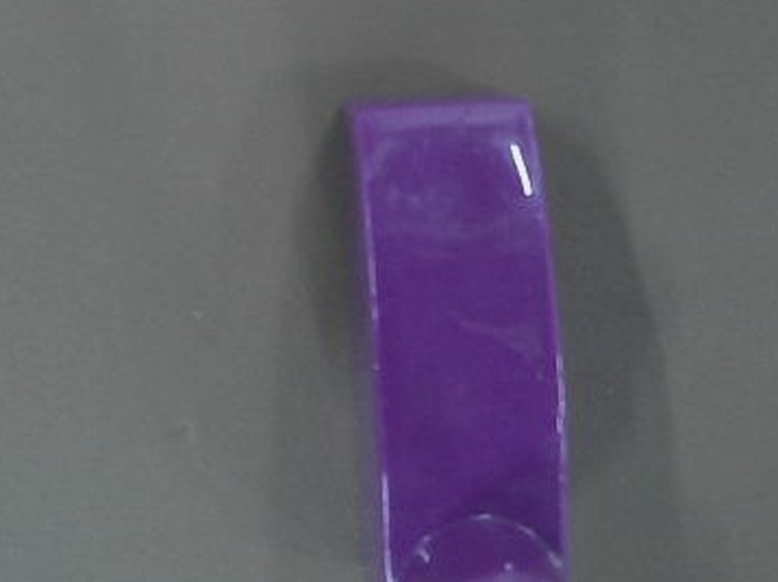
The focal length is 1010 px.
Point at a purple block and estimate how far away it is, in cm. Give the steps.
Position in the image: (453, 211)
Edges: (369, 391), (559, 375)
Size in pixels = sqrt((559 - 369)**2 + (391 - 375)**2) = 191 px
Actual size ~ 3.1 cm
Depth = focal length * actual size / size in pixels = 1010 * 3.1 / 191 = 16.4 cm
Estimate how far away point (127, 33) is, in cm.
18.4
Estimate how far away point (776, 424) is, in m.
0.209
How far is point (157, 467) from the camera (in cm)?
19.5
